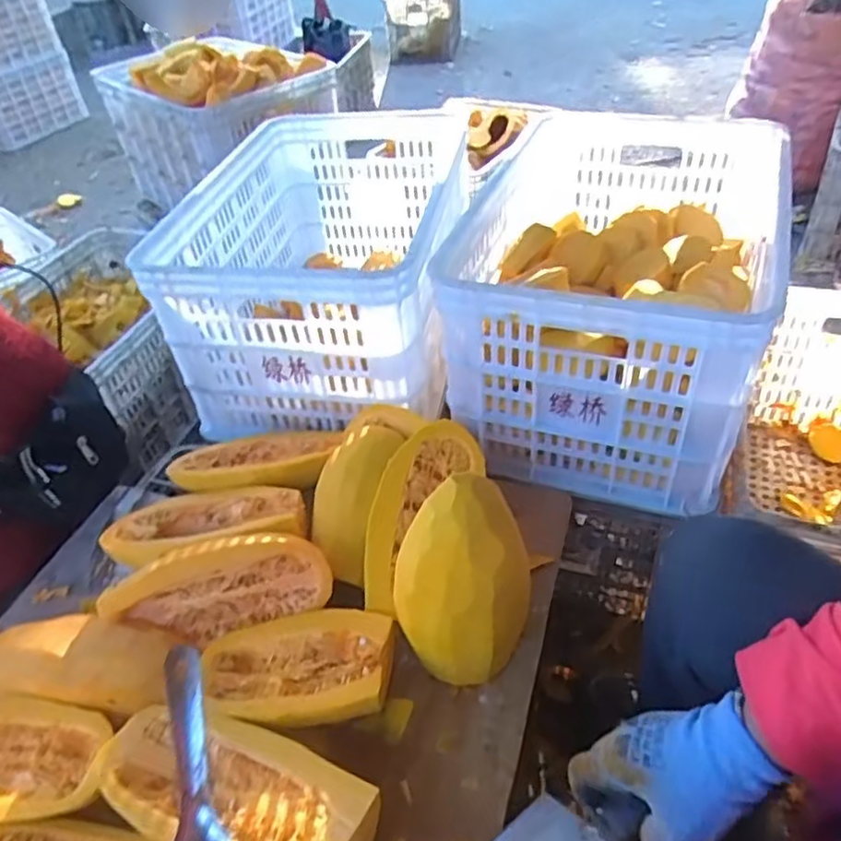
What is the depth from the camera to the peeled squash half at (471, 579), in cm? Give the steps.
Edge pixels: (462, 473), (462, 686)
Real span across the line of sight ≈ 19.3 cm
Span in pixels = 686 - 473 = 213 px
Focal length ≈ 660 px
Depth = focal length * real span / span in pixels = 660 * 19.3 / 213 = 59.8 cm
